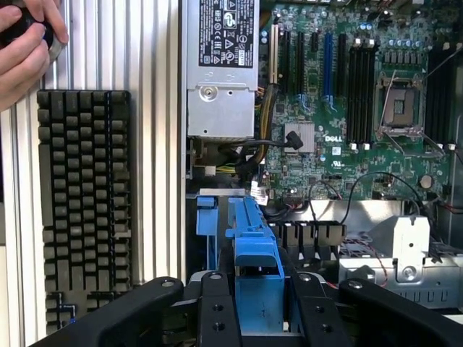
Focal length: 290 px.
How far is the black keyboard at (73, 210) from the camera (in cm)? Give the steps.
Real size ~ 12.0 cm
Edge pixels: (42, 211), (129, 210)
Apparent size = sqrt((129 - 42)**2 + (211 - 210)**2) = 87 px
Depth = focal length * real size / apparent size = 290 * 12.0 / 87 = 40.0 cm
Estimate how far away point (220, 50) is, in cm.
26.2
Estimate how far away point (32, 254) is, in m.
0.426
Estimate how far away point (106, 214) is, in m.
0.403
